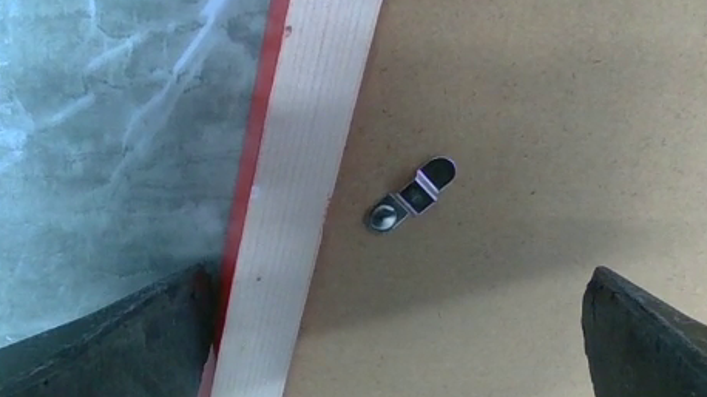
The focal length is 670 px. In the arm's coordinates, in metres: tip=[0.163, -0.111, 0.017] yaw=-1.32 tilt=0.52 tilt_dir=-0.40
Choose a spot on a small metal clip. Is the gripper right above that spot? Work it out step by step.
Small metal clip: at (403, 204)
Spot straight below the gripper: (379, 246)
Gap right in the image ≈ 0.005 m
Gap up in the image ≈ 0.012 m
Image right, in the arm's axes = (cos(yaw), sin(yaw)) = (cos(-1.32), sin(-1.32)) = (0.248, -0.969)
Image up, in the arm's axes = (-sin(yaw), cos(yaw)) = (0.969, 0.248)
Move = gap right · image right + gap up · image up = 0.005 · (0.248, -0.969) + 0.012 · (0.969, 0.248) = (0.013, -0.002) m
New position = tip + move = (0.163, -0.111) + (0.013, -0.002) = (0.176, -0.113) m
Length of the move = √(0.013² + (-0.002)²) = 0.013 m
Lined up (within 0.02 m)? 0.013 < 0.02, so yes
